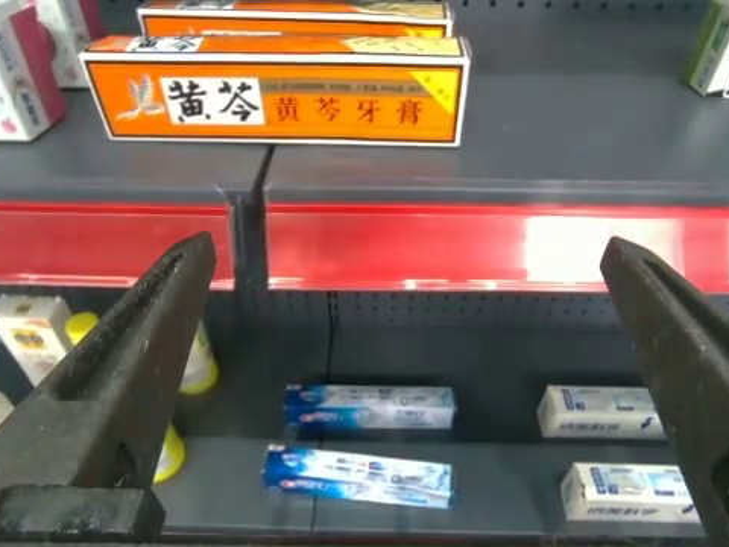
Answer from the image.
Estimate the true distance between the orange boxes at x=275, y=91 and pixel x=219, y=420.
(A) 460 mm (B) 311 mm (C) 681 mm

A

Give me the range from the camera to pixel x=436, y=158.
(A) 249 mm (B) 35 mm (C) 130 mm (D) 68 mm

A

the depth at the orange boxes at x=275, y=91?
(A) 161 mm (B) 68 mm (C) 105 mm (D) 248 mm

D

